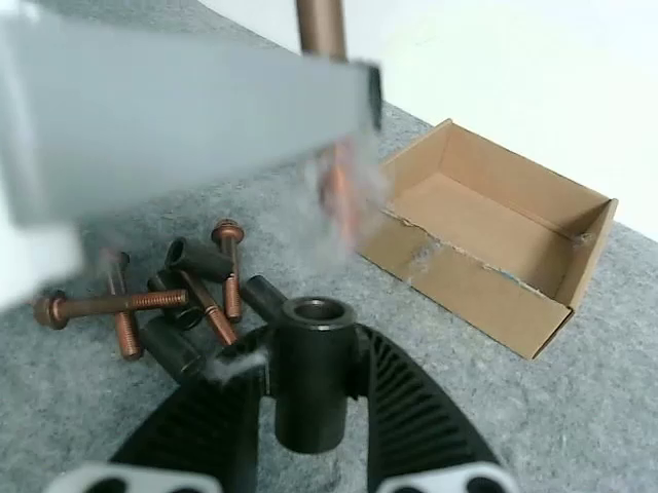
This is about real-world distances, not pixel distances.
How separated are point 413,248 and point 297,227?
3.59 inches

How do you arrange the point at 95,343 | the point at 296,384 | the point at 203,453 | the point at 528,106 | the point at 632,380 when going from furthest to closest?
the point at 528,106
the point at 632,380
the point at 95,343
the point at 296,384
the point at 203,453

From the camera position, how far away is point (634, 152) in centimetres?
39.6

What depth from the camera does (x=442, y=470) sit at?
0.251 ft

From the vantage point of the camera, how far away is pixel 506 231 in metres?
0.374

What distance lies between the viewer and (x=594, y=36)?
37.7 cm

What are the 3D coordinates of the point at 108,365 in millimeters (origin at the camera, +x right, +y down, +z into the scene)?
(-115, 58, 229)

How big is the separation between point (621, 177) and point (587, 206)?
0.263ft

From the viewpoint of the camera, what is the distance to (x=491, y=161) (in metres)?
0.385

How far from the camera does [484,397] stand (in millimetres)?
259

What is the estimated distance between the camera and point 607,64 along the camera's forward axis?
14.97 inches

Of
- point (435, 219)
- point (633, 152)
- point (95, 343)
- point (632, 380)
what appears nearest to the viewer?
point (95, 343)

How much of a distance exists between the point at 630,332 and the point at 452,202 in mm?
159

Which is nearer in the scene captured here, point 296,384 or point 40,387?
point 296,384

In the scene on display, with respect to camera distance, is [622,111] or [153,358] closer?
[153,358]

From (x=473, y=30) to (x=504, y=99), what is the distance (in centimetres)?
6.9

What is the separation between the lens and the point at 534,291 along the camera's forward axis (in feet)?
0.834

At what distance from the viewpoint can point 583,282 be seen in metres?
0.268

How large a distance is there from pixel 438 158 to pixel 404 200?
56 millimetres

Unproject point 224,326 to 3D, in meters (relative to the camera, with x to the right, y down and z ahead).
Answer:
(-0.063, 0.043, 0.249)

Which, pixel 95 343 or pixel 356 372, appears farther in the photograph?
pixel 95 343

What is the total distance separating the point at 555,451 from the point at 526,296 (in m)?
0.081

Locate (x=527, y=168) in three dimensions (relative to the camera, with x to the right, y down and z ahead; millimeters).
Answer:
(149, -62, 372)
